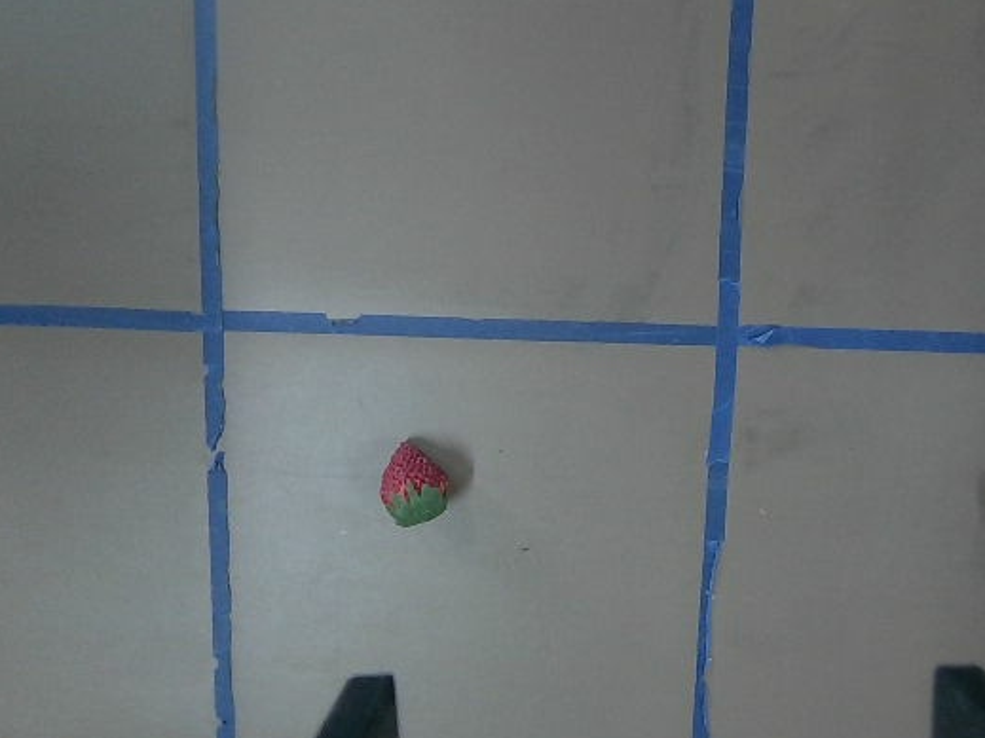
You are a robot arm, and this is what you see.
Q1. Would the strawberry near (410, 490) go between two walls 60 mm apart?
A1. yep

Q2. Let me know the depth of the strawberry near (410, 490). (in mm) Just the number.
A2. 398

